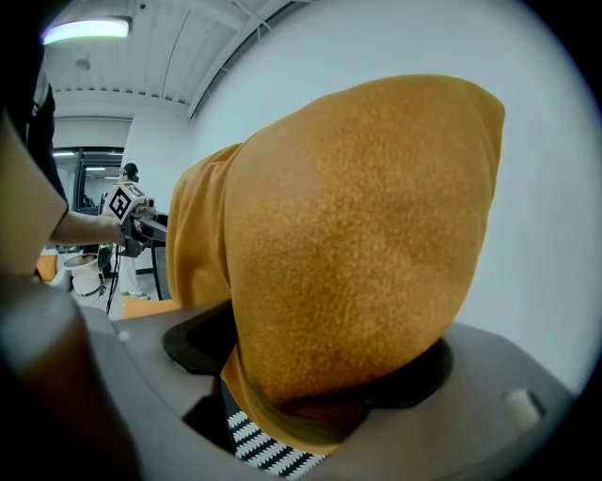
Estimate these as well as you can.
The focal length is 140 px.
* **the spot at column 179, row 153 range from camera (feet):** 4.8
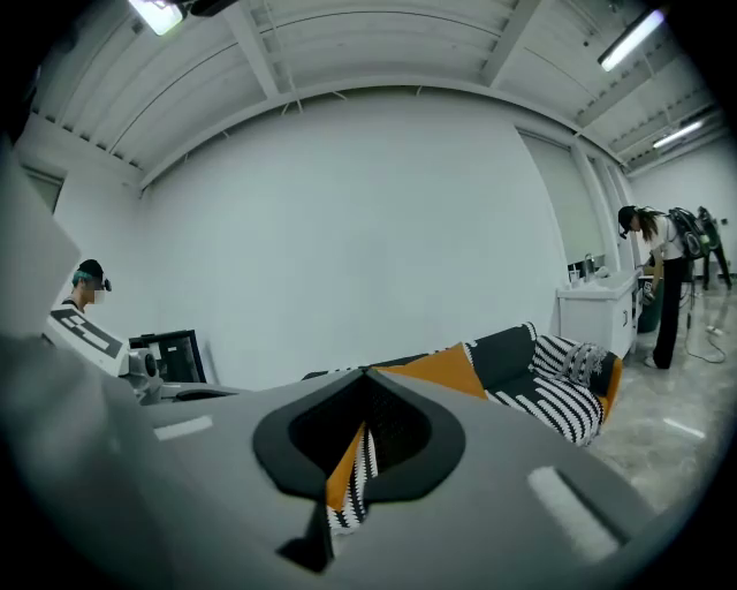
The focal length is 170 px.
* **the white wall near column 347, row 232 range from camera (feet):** 3.3
